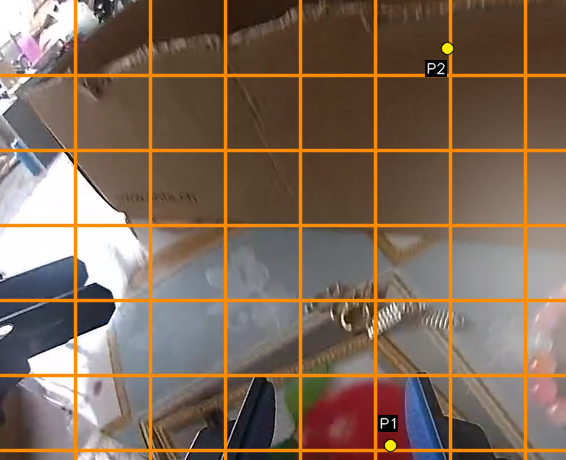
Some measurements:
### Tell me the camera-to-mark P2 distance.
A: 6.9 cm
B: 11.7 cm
B

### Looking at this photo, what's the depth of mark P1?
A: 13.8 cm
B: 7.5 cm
A

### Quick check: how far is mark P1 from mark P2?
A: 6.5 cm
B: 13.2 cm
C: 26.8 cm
B

